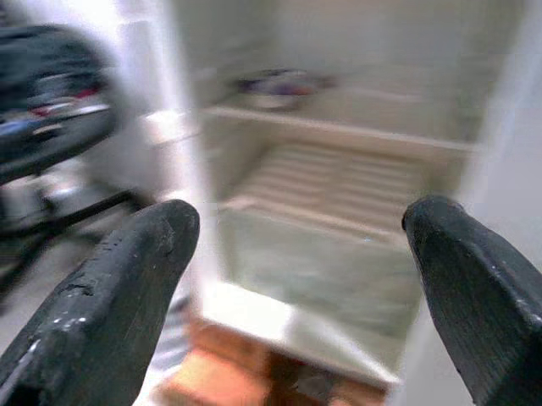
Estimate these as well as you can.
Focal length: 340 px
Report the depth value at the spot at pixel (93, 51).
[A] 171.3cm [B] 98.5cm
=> [B]
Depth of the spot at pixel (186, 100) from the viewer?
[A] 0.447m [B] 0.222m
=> [A]
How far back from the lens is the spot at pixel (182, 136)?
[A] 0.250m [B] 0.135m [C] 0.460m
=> [C]
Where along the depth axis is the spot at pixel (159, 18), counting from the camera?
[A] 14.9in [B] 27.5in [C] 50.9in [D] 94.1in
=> [A]
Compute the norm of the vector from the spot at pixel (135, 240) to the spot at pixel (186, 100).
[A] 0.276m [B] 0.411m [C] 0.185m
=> [B]
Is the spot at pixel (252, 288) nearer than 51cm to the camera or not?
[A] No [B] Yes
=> [A]
